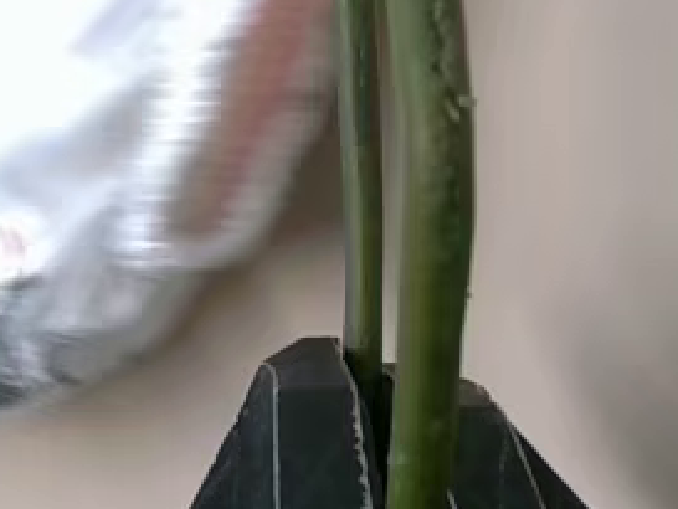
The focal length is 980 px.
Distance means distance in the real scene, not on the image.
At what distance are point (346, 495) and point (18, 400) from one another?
127 mm

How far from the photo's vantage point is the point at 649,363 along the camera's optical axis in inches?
4.61

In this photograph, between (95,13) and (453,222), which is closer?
(453,222)

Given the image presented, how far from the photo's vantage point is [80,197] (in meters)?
0.160

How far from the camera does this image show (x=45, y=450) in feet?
0.626

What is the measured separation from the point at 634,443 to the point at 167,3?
9.2 cm

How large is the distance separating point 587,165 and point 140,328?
8.0 centimetres

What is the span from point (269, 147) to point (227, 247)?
17mm

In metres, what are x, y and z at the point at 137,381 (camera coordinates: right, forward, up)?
(-0.036, 0.173, -0.022)

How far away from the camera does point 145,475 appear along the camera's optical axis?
0.557ft

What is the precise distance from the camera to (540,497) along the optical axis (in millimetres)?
68

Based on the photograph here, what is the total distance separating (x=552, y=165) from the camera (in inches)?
5.02

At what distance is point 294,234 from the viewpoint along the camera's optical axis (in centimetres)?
15.1

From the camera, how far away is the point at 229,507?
6.6cm

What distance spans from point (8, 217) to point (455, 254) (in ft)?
0.438

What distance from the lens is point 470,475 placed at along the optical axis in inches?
2.69

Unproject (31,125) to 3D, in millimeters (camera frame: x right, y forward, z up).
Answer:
(-55, 175, 23)

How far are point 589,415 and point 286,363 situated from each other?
0.176ft

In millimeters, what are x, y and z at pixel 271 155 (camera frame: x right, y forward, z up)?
(-10, 155, 15)
